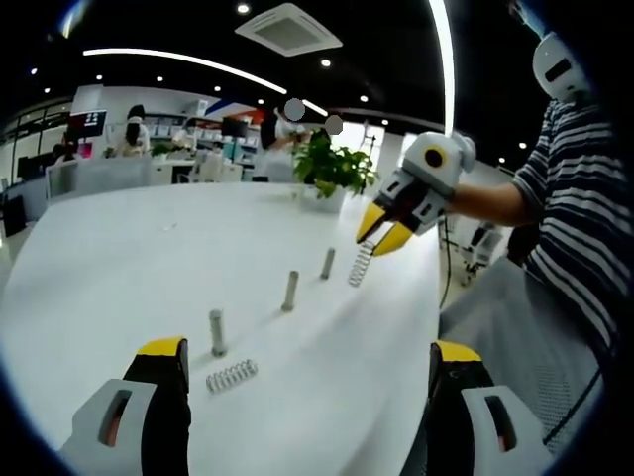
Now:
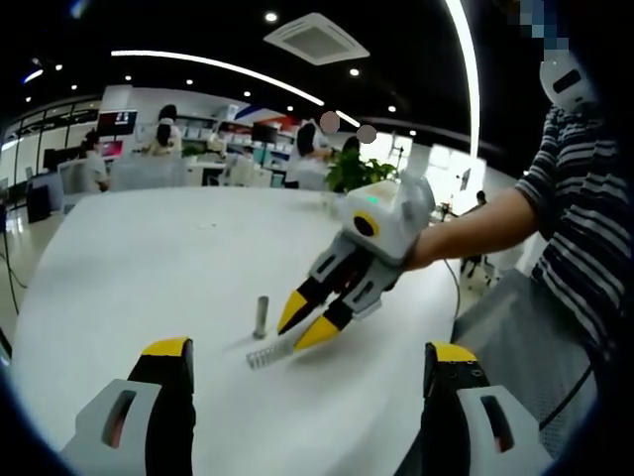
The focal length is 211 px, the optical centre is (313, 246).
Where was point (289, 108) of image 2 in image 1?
[260, 102]
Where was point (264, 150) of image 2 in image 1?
[234, 144]
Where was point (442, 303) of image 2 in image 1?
[425, 296]
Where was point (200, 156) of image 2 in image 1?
[170, 153]
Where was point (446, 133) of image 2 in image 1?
[419, 122]
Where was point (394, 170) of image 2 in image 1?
[367, 157]
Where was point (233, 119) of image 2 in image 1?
[203, 115]
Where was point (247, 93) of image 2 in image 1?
[217, 88]
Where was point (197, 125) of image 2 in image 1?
[167, 122]
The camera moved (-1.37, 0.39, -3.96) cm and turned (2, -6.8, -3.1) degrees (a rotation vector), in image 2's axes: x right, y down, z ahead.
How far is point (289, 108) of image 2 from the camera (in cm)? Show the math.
Same point in image 1: (260, 102)
Lens distortion: too large to triangulate
Estimated depth ≈ 498.4 cm
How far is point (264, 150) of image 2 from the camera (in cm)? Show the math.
Same point in image 1: (234, 144)
Lens distortion: too large to triangulate
Estimated depth ≈ 406.2 cm
